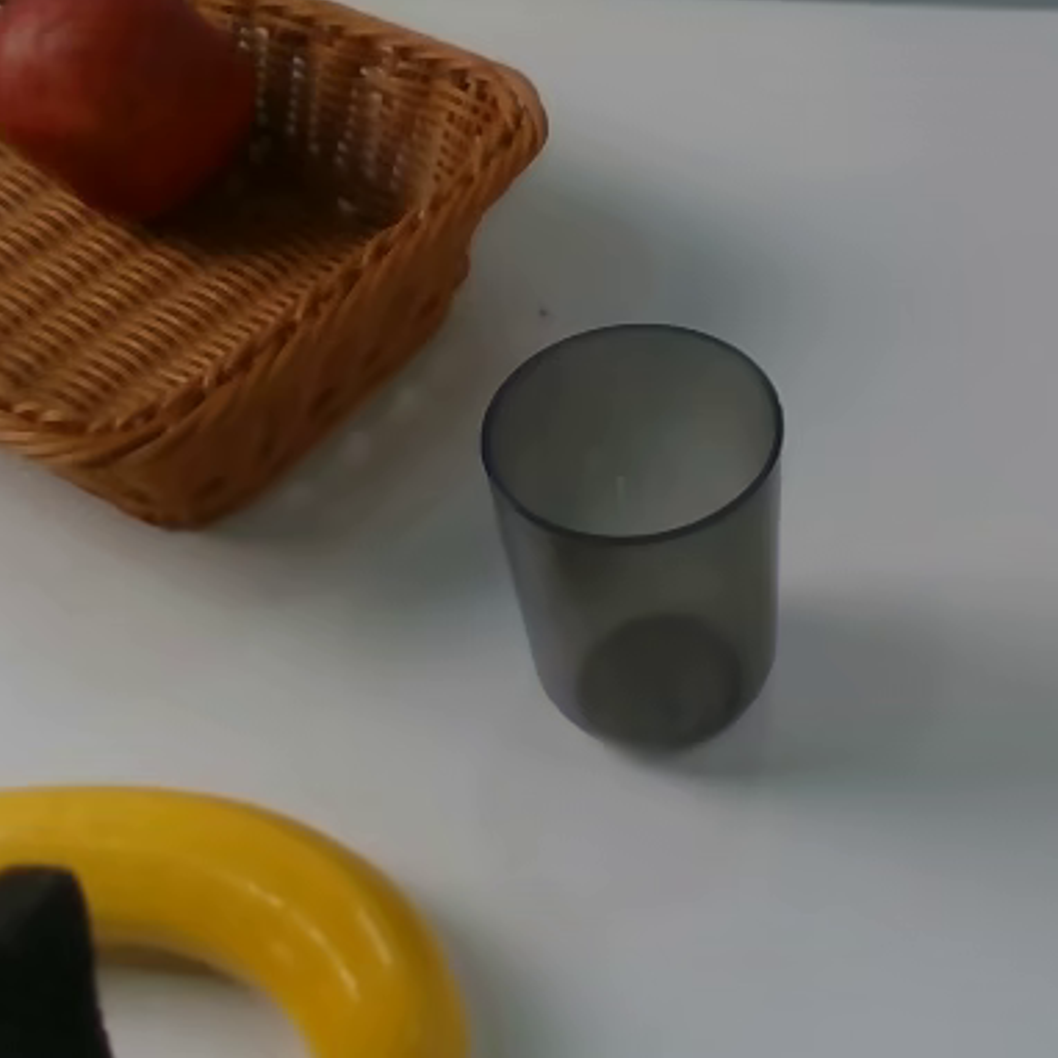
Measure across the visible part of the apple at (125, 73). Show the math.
Real size ~ 6.9 cm
Edges: (42, 170), (188, 0)
Apparent size = sqrt((188 - 42)**2 + (170 - 0)**2) = 224 px
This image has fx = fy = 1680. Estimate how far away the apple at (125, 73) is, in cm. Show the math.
Depth = focal length * real size / apparent size = 1680 * 6.9 / 224 = 51.8 cm
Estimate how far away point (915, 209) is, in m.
0.580
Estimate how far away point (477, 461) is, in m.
0.501
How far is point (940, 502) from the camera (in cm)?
48.9
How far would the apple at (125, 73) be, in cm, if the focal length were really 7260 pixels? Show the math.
Depth = focal length * real size / apparent size = 7260 * 6.9 / 224 = 223.6 cm
